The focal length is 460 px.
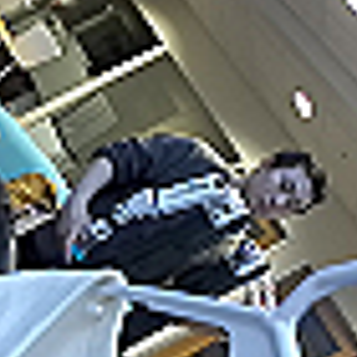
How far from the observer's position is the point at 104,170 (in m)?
1.239

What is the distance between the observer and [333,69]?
124.10 inches

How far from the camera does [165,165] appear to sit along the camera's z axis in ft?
4.156

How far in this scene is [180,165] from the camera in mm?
1271

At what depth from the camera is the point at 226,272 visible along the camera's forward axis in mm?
1243
